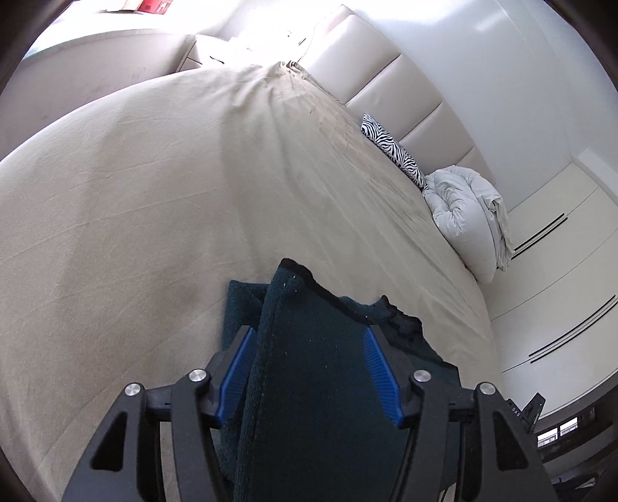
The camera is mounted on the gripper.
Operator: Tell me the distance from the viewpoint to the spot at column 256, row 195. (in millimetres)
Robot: 256 mm.
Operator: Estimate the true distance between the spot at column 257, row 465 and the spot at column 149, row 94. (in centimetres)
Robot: Around 43.4 cm.
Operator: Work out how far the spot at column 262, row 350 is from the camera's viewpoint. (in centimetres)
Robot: 16.2 cm.
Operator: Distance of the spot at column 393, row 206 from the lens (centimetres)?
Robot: Its depth is about 66.6 cm.
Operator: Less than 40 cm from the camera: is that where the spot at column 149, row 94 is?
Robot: Yes.
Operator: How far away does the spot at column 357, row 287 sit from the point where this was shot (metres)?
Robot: Somewhere near 0.306 m.
